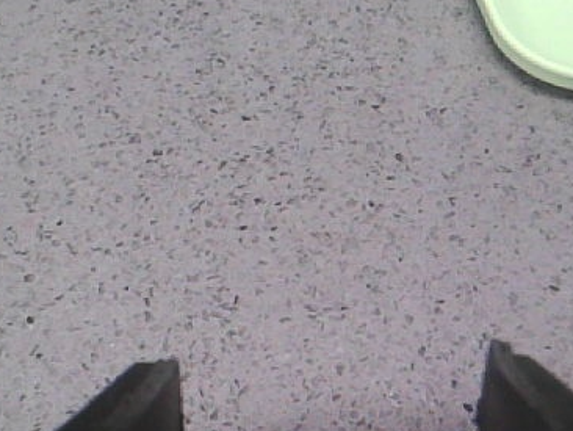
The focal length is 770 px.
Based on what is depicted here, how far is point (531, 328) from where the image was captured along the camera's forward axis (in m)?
0.214

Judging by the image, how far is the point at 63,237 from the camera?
23.3cm

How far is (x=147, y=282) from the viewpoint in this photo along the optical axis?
22.5 cm

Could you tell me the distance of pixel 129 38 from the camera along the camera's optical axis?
0.914ft

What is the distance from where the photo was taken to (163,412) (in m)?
0.108

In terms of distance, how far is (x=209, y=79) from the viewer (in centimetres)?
26.7

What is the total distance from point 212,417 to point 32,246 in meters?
0.077

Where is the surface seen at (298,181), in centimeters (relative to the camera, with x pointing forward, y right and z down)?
(24.3, 0.4, -1.1)

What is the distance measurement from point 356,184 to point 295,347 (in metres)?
0.058

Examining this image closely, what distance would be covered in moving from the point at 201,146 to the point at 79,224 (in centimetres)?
4.6

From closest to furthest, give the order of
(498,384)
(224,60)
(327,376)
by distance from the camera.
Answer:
(498,384) < (327,376) < (224,60)

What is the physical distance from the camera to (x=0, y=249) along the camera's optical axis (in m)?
0.232

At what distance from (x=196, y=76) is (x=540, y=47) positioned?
121mm

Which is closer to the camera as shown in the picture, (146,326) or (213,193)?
(146,326)

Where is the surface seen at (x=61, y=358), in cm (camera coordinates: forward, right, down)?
(21.3, -6.1, 3.9)

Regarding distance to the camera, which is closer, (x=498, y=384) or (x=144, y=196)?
(x=498, y=384)

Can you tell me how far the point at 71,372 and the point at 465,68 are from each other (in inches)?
6.45

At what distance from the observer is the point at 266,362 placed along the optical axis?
21.0cm

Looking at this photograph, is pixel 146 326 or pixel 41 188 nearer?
pixel 146 326

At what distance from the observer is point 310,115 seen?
25.8 cm

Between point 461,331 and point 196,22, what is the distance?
0.485 feet

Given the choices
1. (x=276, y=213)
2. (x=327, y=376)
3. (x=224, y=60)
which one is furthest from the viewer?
(x=224, y=60)

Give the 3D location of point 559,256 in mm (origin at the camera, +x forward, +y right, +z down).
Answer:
(227, 82, 12)
